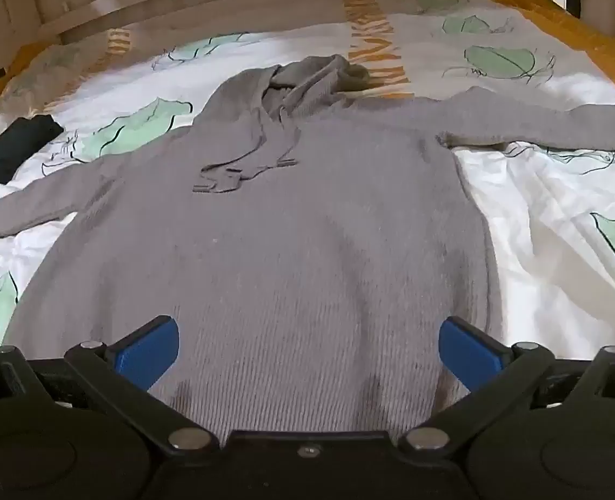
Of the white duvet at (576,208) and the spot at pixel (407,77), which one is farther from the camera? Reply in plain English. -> Of the spot at pixel (407,77) and the white duvet at (576,208), the one sitting further away is the spot at pixel (407,77).
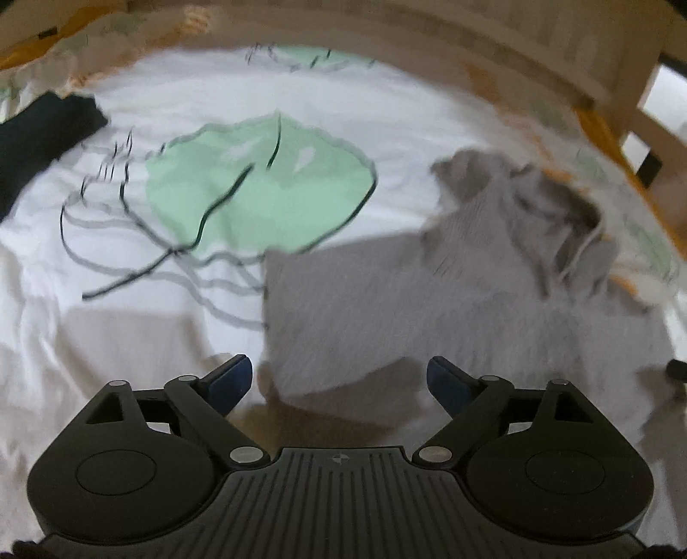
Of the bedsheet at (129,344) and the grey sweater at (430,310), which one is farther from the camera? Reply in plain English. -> Of the grey sweater at (430,310) and the bedsheet at (129,344), the one sitting further away is the grey sweater.
